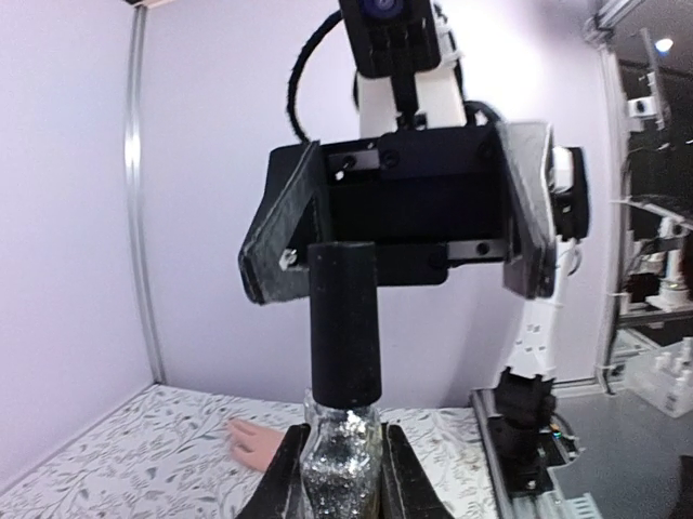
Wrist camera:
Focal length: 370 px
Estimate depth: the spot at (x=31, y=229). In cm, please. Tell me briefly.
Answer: The depth is 48.6 centimeters.
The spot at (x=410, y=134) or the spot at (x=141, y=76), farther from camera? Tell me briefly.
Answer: The spot at (x=141, y=76) sits farther back.
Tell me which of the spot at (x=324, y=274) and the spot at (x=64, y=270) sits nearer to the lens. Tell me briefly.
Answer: Going with the spot at (x=324, y=274).
